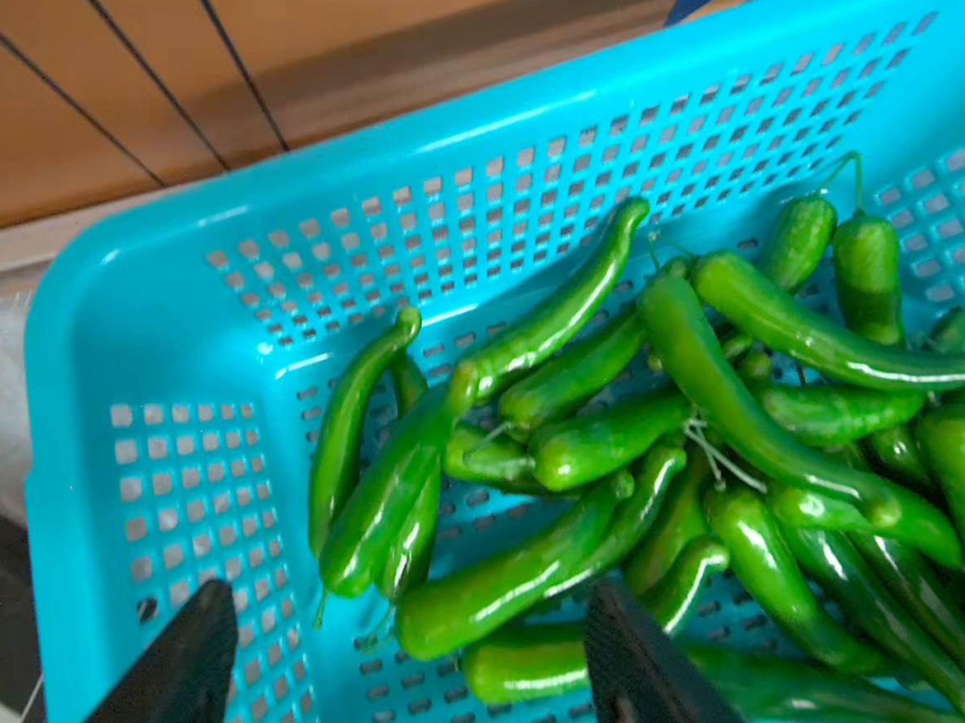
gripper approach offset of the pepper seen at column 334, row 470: 11.0 centimeters
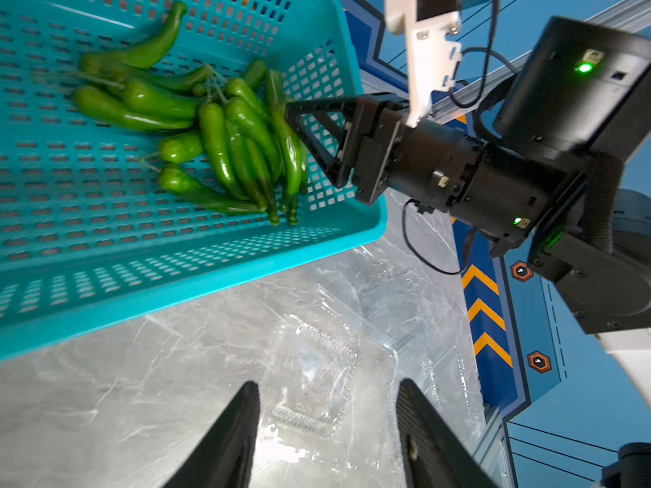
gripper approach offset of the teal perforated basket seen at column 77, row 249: 11.5 centimeters
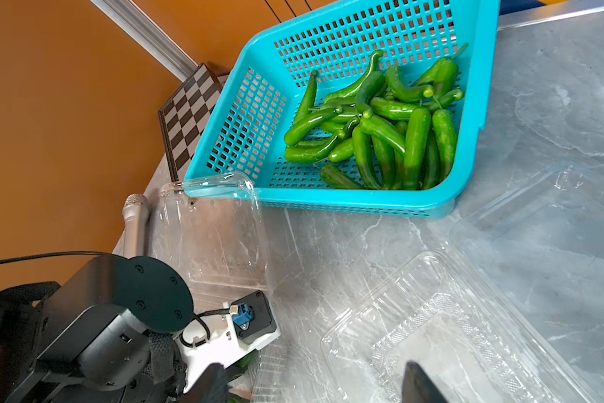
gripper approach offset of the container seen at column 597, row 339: 10.3 centimeters
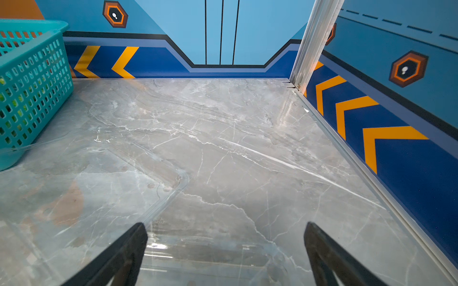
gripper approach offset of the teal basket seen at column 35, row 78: 16.9 centimeters
